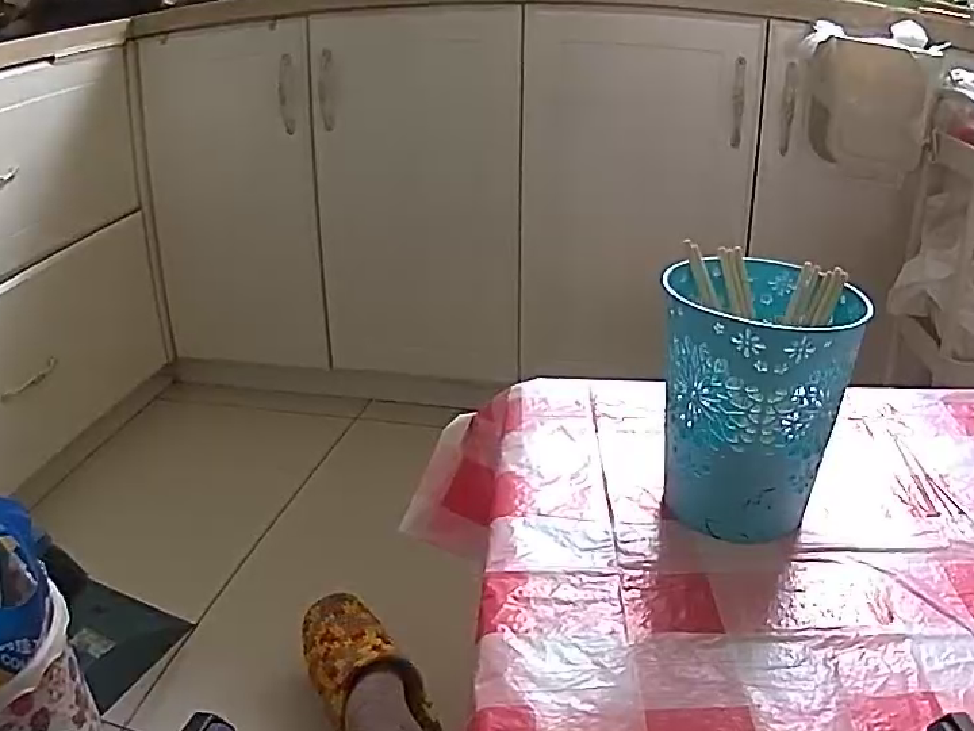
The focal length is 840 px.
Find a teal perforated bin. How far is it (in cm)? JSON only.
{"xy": [750, 393], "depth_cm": 48.1}
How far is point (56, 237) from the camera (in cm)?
117.1
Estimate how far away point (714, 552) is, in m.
0.536
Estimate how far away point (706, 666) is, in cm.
44.7
